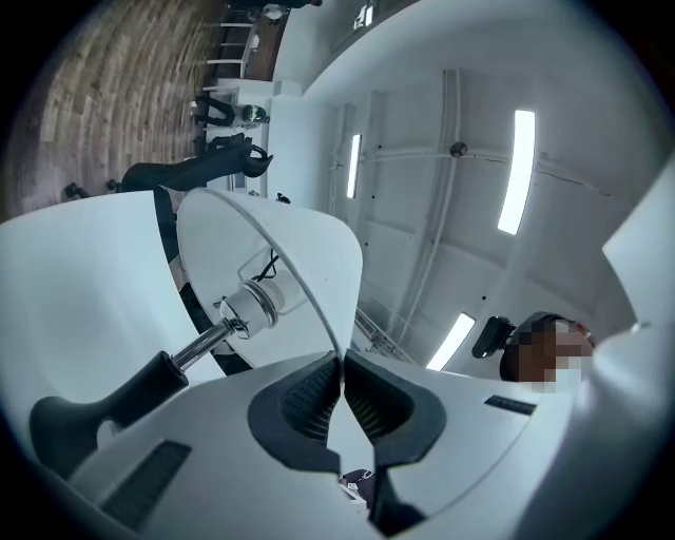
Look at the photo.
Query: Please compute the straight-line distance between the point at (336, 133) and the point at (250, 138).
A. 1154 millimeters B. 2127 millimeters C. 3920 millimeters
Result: B.
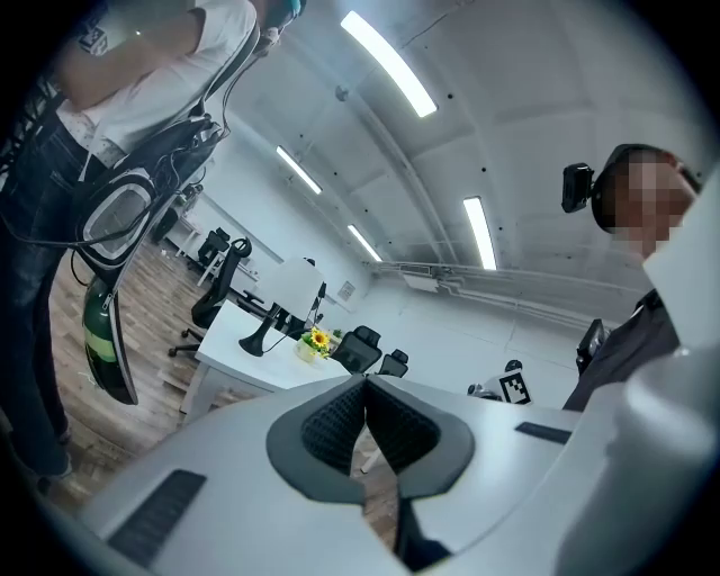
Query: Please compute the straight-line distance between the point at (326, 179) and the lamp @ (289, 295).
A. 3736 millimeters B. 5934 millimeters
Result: A.
